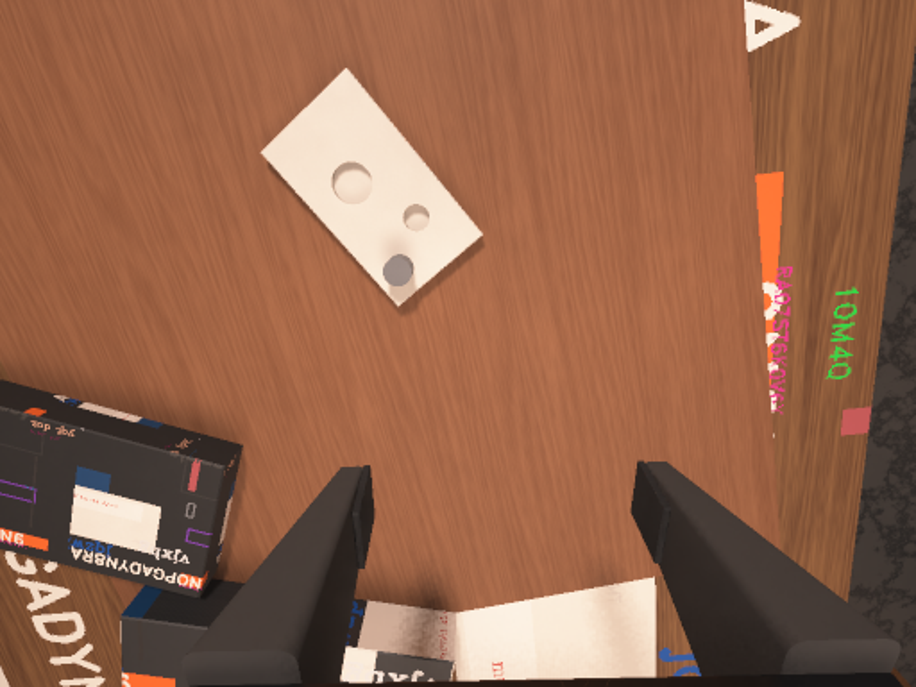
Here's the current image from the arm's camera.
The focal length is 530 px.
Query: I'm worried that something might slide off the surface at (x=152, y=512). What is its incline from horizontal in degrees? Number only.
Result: 0
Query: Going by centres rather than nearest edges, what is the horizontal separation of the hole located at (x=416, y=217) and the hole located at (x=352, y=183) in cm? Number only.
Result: 3.0
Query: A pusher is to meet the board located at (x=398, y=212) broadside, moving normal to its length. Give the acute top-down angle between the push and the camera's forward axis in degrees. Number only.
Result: 50
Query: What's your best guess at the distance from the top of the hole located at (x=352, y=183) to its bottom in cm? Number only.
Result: 0.4
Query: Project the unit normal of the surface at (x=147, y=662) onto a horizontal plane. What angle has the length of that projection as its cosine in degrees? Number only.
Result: 90
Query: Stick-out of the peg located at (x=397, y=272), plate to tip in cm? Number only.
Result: 1.1
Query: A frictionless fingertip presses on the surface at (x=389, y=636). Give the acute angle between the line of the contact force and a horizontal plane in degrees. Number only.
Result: 0
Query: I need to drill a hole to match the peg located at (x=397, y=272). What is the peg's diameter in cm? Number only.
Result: 1.2
